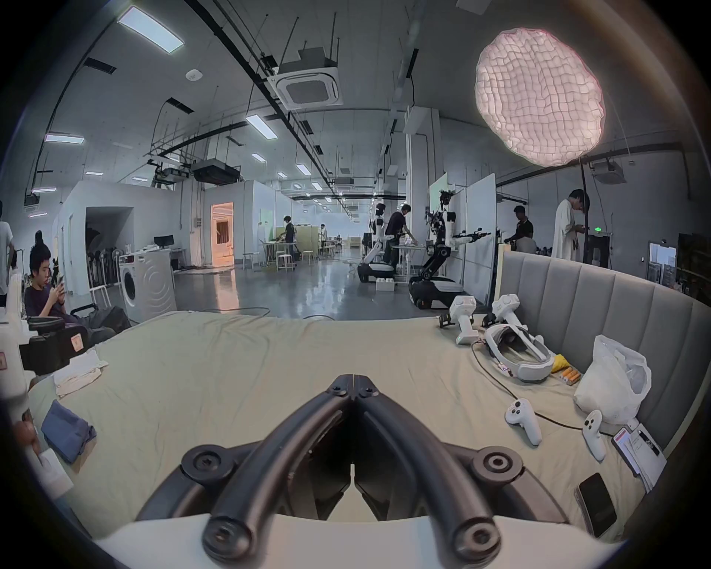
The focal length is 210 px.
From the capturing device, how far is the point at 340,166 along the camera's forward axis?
706.8 centimetres

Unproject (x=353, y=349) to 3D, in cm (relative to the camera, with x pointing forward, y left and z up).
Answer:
(73.0, 0.8, -23.0)

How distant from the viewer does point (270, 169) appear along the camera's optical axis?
6488mm

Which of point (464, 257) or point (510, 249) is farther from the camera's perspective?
point (464, 257)

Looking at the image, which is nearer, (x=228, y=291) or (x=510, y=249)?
(x=510, y=249)

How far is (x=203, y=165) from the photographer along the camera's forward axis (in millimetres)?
4586

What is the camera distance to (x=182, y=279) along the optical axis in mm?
4363

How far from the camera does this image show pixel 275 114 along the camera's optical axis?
3283 mm

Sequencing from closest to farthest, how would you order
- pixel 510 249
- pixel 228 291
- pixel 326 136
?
pixel 510 249, pixel 228 291, pixel 326 136

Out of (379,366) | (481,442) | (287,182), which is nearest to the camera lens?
(481,442)

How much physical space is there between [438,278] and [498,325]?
214.3 cm

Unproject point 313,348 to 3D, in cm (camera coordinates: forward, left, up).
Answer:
(72.6, 15.1, -22.7)

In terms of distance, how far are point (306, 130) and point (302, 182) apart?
6.250ft

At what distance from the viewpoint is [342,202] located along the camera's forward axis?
6751 mm

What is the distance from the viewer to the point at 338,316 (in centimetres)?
239.5

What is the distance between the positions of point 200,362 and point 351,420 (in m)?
0.725

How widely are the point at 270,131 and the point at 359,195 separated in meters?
3.783

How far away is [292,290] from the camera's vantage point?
3522 millimetres

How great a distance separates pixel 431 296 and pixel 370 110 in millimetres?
5855

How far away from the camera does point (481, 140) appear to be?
5.184 m

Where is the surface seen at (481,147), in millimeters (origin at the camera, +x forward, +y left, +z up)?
(5372, -4346, 4738)

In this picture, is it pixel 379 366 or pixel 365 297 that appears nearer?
pixel 379 366

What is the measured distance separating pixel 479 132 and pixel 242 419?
8319 millimetres
